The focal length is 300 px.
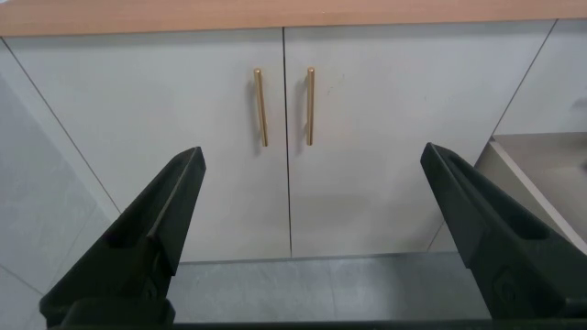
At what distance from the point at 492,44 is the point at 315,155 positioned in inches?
13.07

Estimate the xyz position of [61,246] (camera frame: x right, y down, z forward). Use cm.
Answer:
(-42.5, 14.2, 54.6)

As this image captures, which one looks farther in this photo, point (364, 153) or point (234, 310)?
point (234, 310)

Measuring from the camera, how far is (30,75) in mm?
434

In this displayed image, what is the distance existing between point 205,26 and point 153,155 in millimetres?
272

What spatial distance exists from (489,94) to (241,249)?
65.6 cm

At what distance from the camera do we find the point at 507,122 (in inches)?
21.66

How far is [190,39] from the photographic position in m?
0.41

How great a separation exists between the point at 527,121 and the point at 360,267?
590 millimetres

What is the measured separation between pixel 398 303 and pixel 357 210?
0.35 meters

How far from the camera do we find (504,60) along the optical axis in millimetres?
458

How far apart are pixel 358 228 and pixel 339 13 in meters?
0.53

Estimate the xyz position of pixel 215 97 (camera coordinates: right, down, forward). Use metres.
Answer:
(-0.120, -0.116, 0.475)

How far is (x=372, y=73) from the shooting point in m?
0.46

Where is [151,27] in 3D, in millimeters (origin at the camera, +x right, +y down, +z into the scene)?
(-183, -188, 387)

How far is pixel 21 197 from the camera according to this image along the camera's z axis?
18.42 inches

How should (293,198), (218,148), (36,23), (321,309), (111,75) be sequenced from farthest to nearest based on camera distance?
(321,309)
(293,198)
(218,148)
(111,75)
(36,23)

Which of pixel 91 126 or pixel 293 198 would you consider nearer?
pixel 91 126

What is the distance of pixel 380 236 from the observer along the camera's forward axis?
0.80 m

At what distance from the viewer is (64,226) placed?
1.814ft

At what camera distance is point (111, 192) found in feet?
2.02

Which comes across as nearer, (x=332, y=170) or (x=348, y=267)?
(x=332, y=170)

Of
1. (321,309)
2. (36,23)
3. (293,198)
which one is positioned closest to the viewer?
(36,23)
